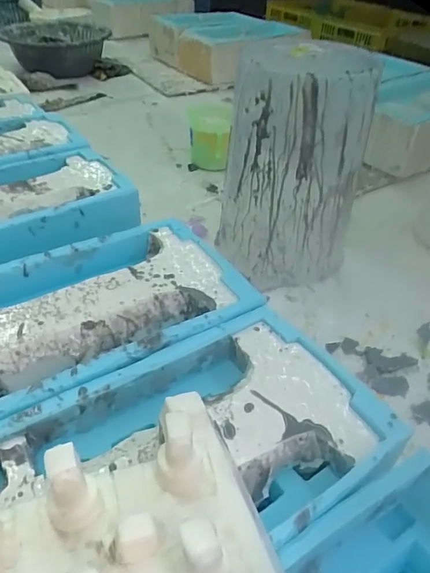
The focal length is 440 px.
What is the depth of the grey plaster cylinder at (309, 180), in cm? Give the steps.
Edge pixels: (312, 39), (270, 290)
Real span ≈ 31.8 cm
Span in the image = √((312 - 270)² + (290 - 39)²) = 254 px
Depth = focal length · real span / span in the image = 440 · 31.8 / 254 = 55.1 cm
